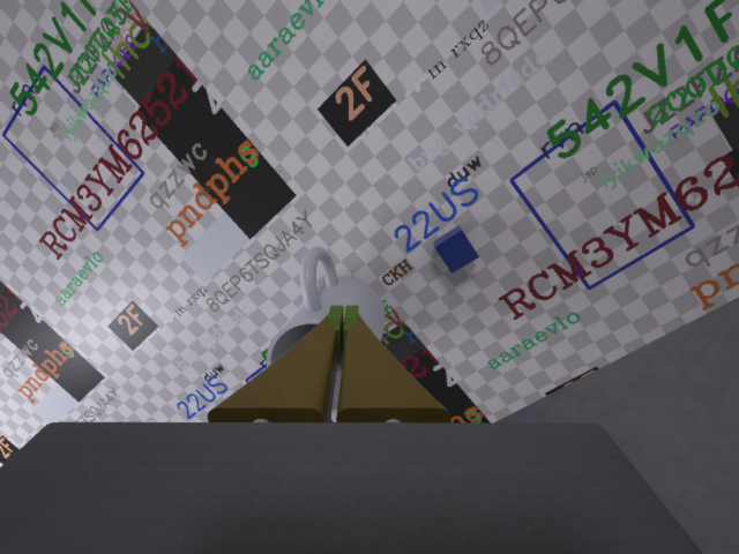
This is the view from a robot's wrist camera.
- Tell me whether the jaws would still fall short of the block located at column 455, row 249 once pushed 18 cm along their axis.
- no
- Left or right: which way must the jaws travel to line up with the block located at column 455, row 249?
- right
- distance gripper fingertips→point column 372, row 206?
- 13.3 cm
- I want to know the distance between the gripper fingertips and point column 448, row 359.
- 17.1 cm
- Along the approach axis only, how far from the fingertips to point column 80, row 34?
- 17.4 cm
